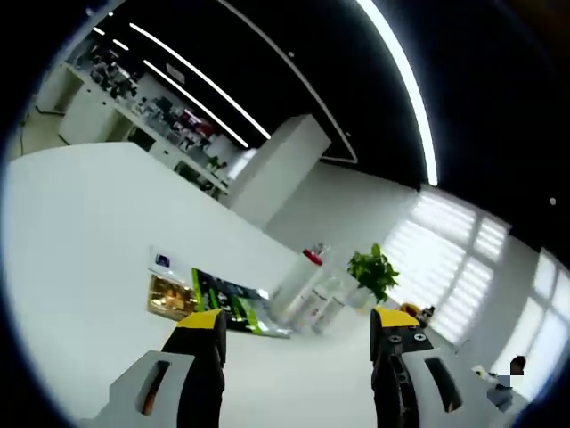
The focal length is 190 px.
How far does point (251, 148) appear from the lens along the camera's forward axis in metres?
4.907

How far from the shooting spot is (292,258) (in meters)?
1.103

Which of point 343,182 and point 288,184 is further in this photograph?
point 343,182

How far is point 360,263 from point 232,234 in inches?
29.96

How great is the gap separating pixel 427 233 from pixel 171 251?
280.6 cm

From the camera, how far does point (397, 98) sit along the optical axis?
1628mm

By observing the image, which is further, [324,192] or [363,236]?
[324,192]

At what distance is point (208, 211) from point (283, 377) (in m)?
0.634

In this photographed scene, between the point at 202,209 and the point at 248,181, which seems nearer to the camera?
the point at 202,209

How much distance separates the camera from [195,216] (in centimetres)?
49.7

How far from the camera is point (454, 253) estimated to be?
5.901ft

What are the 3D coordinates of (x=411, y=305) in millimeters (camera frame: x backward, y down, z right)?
(-1012, 532, 790)

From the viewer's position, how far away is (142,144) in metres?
1.527

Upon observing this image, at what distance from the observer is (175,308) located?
16.0 centimetres

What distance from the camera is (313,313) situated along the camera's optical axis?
0.310 meters

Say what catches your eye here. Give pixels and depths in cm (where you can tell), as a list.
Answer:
- gold box [169, 296]: 16.9 cm
- red cap [313, 257]: 35.0 cm
- potted plant [374, 272]: 98.4 cm
- white table [80, 232]

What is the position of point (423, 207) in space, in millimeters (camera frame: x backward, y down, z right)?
(-2346, -279, 1931)

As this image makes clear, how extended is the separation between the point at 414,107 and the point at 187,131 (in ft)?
16.266
